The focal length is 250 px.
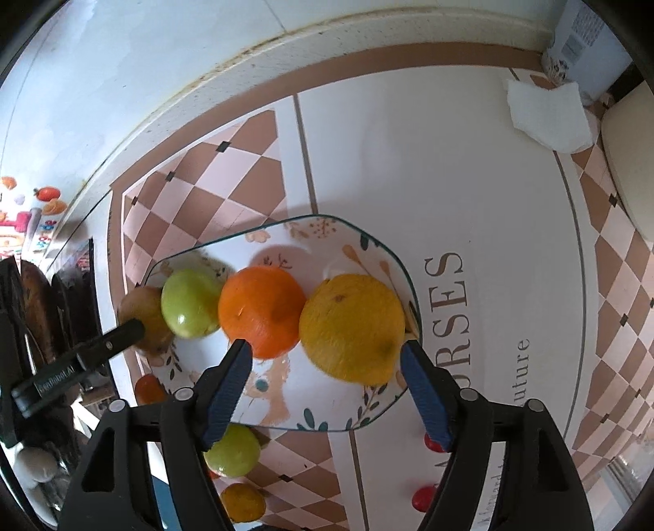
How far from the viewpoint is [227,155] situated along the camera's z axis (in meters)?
0.21

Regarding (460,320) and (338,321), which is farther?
(460,320)

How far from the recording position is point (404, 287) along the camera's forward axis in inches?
5.93

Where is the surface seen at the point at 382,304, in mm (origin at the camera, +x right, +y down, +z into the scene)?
(28, 14, 123)

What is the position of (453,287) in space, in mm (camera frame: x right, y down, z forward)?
(92, 7, 167)

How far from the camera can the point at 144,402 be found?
203 mm

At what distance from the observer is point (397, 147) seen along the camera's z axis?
17.3 centimetres

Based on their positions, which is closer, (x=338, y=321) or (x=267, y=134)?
(x=338, y=321)

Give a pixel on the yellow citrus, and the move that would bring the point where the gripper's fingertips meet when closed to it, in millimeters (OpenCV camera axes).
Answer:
(352, 329), offset (12, -11, -9)

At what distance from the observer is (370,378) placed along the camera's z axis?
127 mm

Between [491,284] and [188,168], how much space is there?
311 millimetres

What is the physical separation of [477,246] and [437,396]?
0.430 ft

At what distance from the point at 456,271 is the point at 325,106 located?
6.95 inches

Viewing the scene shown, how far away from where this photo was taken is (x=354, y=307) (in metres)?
0.12

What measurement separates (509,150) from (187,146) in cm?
32.6

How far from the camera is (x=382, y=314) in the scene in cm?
12.2

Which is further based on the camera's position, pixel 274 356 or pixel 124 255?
pixel 124 255

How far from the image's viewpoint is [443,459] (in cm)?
16.8
